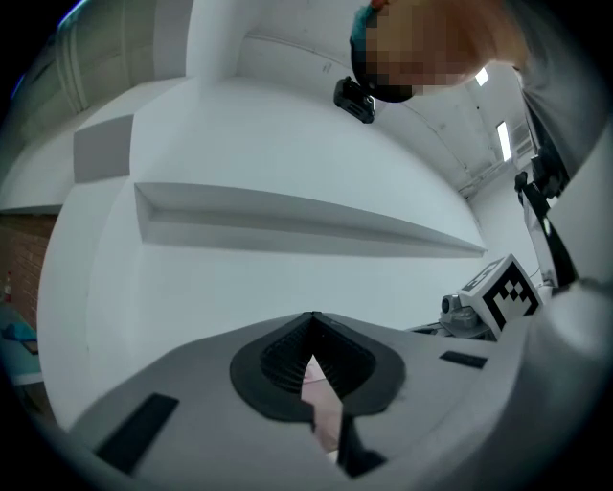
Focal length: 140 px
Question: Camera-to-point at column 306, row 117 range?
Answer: From the lens, the point at column 306, row 117 is about 29.3 inches away.

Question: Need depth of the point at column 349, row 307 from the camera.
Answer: From the look of it, the point at column 349, row 307 is 21.8 inches from the camera.

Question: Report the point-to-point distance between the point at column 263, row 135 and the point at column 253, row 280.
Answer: The straight-line distance between the point at column 263, row 135 and the point at column 253, row 280 is 23.7 inches.

